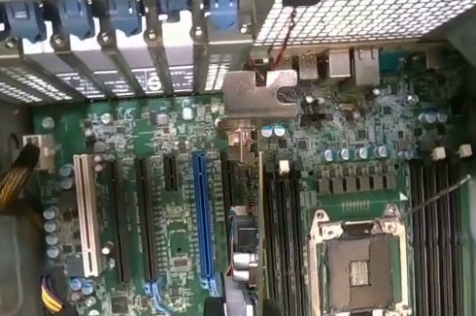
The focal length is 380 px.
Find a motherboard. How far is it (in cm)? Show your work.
Location: (149, 190)
Edge pixels: (44, 233), (463, 214)
Span in pixels = √((463 − 44)² + (233 − 214)²) = 419 px
Actual span ≈ 31.2 cm
Distance = focal length × actual span / span in pixels = 380 × 31.2 / 419 = 28.3 cm
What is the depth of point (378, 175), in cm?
28.2
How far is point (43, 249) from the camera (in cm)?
27.8
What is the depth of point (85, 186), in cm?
26.5
